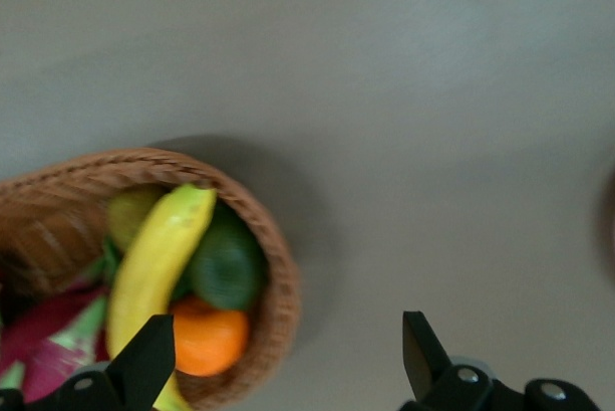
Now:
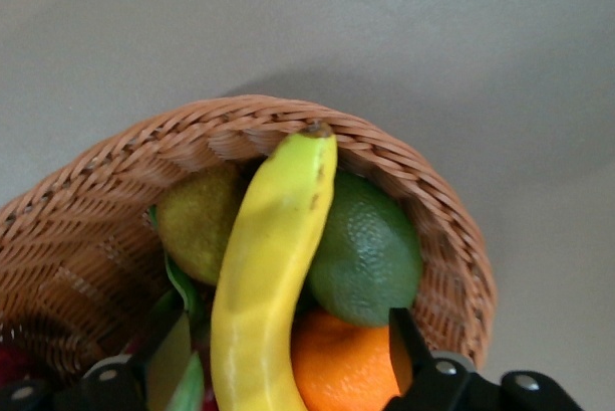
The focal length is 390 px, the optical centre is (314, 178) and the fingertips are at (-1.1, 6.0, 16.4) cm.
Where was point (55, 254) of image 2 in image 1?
[39, 212]
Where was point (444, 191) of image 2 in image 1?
[276, 237]
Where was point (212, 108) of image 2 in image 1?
[152, 153]
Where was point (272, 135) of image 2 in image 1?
[185, 177]
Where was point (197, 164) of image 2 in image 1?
[142, 180]
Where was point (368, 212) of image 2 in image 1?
[230, 237]
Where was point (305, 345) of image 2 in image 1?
[179, 311]
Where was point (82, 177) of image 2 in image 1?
[69, 173]
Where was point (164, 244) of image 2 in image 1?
[105, 225]
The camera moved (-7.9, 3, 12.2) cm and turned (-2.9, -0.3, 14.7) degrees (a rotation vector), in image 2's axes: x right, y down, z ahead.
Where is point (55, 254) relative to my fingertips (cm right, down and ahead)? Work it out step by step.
In image 1: (39, 212)
Lens distortion: small
Without the rotation = (39, 212) rotated by (2.9, 0.3, -14.7) degrees = (59, 260)
Parallax in y = 260 - 254 = 6 px, too small to triangulate
Estimated depth ≈ 23.1 cm
Right of the camera ≈ -15.5 cm
Down from the camera ≈ 4.6 cm
Offset = (right, down, depth) - fingertips = (-15.5, 4.6, 23.1) - (-1.1, 6.0, 16.4) = (-14.4, -1.4, 6.7) cm
Would closing now pinch that exact spot? no
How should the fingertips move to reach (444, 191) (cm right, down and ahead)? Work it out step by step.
In image 1: (276, 237)
Lens distortion: small
Without the rotation = (276, 237) rotated by (2.9, 0.3, -14.7) degrees = (292, 225)
Parallax in x = 292 - 444 = -152 px
Pixels from centre = 292 - 314 = -22 px
Depth = (focal length * move right - pixels from centre * move ahead) / parallax = (390 * (-7.9) - (-22) * 12.2) / (-152) = (-3081 - (-268.4)) / (-152) = -2812.6 / (-152) = 18.5 cm
Right of the camera = (x - centre x) * depth / focal length = (444 - 314) * 18.5 / 390 = 6.2 cm
Down from the camera = (y - centre y) * depth / focal length = (191 - 178) * 18.5 / 390 = 0.6 cm
Offset = (right, down, depth) - fingertips = (6.2, 0.6, 18.5) - (-1.1, 6.0, 16.4) = (7.3, -5.4, 2.1) cm
Would closing now pinch that exact spot? no
